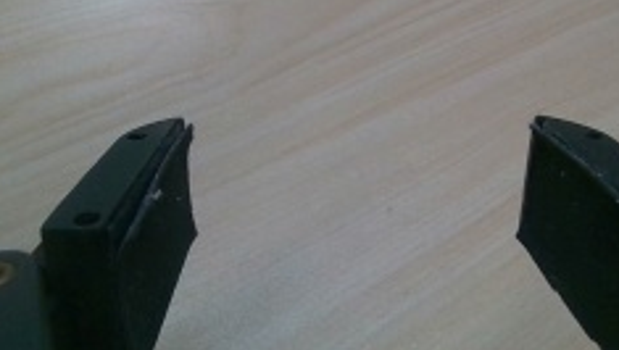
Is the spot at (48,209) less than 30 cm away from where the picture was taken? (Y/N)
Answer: Y
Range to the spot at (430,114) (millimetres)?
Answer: 193 mm, roughly.
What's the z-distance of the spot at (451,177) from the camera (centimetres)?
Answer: Depth: 18 cm.
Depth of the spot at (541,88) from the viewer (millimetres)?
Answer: 210 mm, roughly.
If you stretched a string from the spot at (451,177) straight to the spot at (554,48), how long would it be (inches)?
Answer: Best guess: 3 in.
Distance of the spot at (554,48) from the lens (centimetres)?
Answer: It's about 22 cm away.
